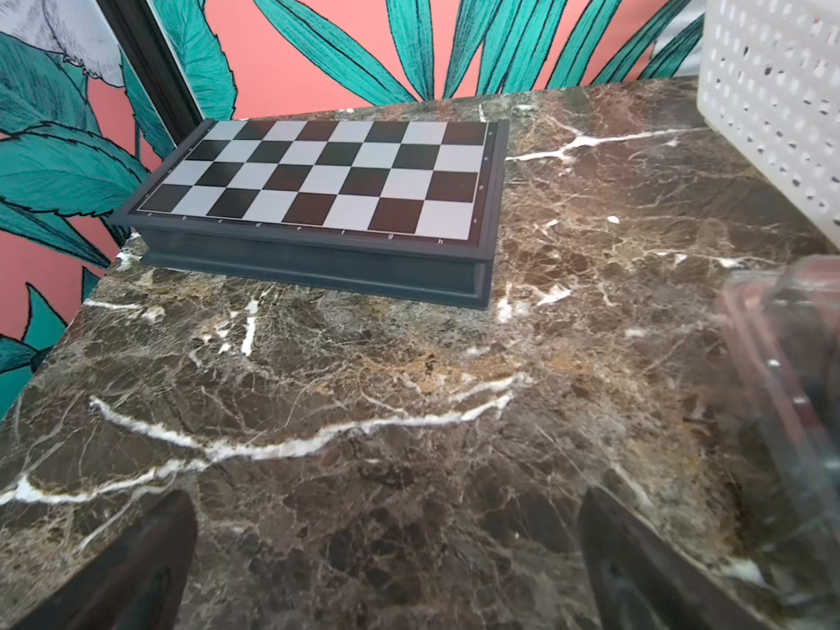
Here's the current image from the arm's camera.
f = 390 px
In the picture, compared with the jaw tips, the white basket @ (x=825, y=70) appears higher.
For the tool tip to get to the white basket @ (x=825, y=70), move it 21 cm right, 9 cm up and 15 cm forward.
